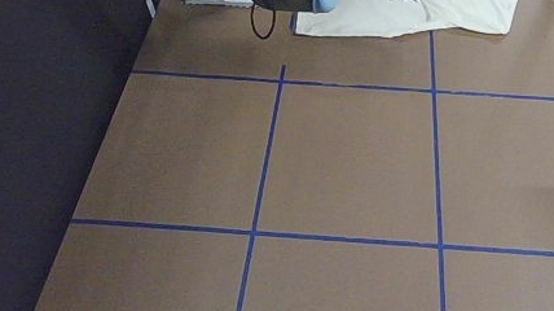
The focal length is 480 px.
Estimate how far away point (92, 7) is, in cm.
112.9
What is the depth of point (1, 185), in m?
0.876
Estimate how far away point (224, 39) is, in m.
1.340
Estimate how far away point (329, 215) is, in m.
1.045
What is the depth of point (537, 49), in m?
1.323
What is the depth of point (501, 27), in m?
1.361
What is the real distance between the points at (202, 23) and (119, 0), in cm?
22.1
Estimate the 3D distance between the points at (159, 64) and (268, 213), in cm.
53.1
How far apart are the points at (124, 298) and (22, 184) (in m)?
0.300
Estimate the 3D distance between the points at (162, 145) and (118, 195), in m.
0.146
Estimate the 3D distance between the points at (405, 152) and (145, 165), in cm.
61.0
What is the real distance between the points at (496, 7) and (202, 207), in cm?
98.3
